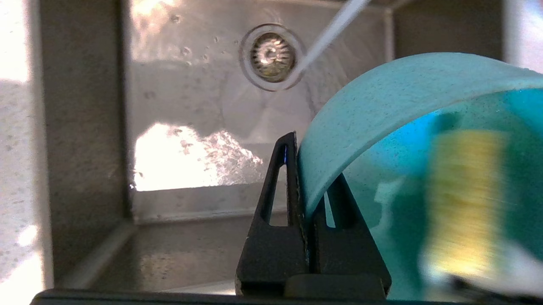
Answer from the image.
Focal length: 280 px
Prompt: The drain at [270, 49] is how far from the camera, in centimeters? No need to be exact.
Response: Roughly 44 centimeters from the viewpoint.

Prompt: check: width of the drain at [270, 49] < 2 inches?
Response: No.

